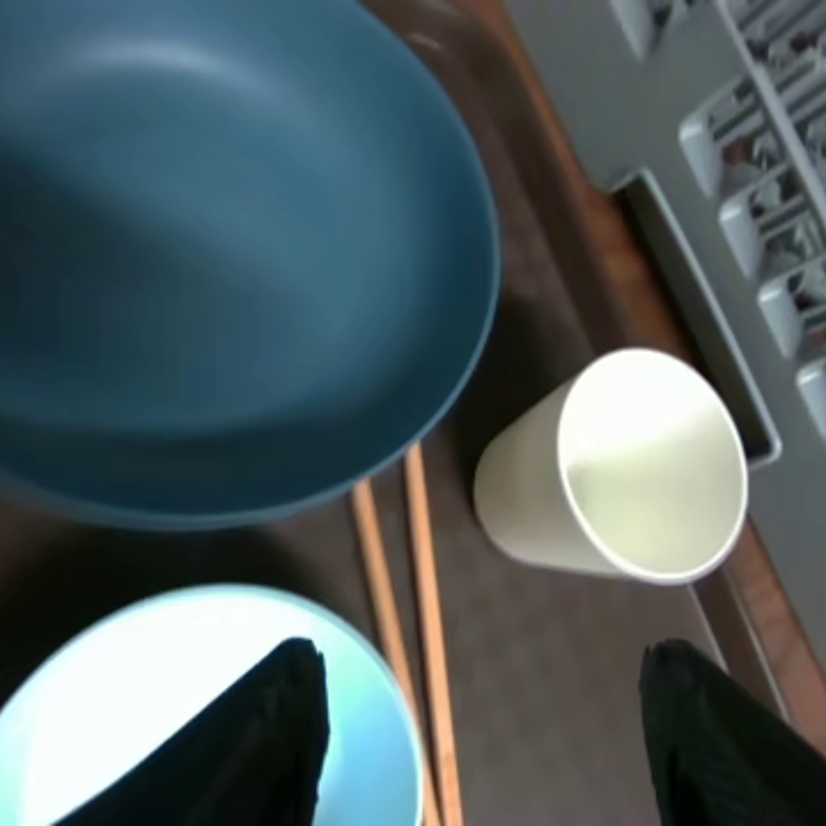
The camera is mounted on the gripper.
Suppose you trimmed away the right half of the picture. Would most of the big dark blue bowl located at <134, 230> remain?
yes
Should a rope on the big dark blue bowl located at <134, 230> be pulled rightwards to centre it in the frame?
yes
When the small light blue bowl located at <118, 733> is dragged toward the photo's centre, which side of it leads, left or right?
right
